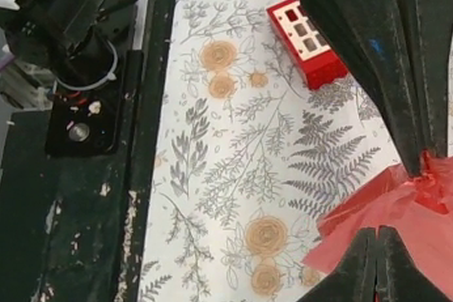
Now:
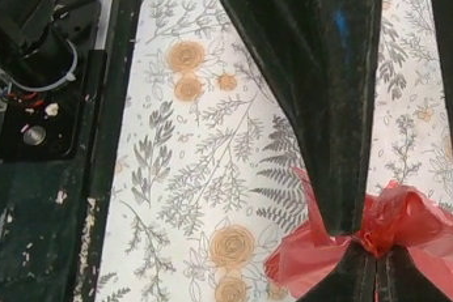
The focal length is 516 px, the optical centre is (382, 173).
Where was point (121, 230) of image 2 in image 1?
[161, 221]
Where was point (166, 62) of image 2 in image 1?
[200, 60]
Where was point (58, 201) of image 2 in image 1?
[102, 194]
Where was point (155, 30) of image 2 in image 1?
[188, 31]
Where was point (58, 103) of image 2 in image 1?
[100, 102]
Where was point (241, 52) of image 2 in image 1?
[271, 51]
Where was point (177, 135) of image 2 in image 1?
[212, 130]
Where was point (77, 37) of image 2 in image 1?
[116, 38]
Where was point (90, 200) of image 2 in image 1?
[132, 193]
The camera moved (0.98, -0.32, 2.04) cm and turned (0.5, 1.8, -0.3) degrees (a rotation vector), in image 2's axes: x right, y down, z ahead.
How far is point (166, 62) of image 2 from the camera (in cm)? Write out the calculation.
In image 1: (200, 60)
Lens distortion: small
Corrected for the turn = (200, 60) rotated by (-0.5, -1.8, 0.3) degrees = (183, 62)
Shift in x = 183 − 166 = 17 px
Pixels from centre = 183 − 382 = -199 px
Depth = (focal length × move right − pixels from centre × move ahead) ÷ shift = (516 × 0.98 − (-199) × 2.04) ÷ 17 = (505.68 − (-405.96)) ÷ 17 = 911.64 ÷ 17 = 53.6 cm
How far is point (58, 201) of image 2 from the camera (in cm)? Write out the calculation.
In image 1: (102, 194)
Lens distortion: too large to triangulate
Depth by eye ≈ 47.2 cm
